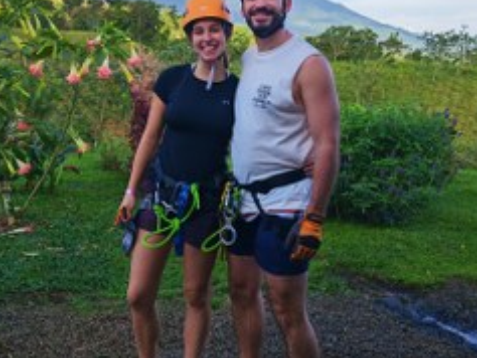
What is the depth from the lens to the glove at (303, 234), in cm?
254.3
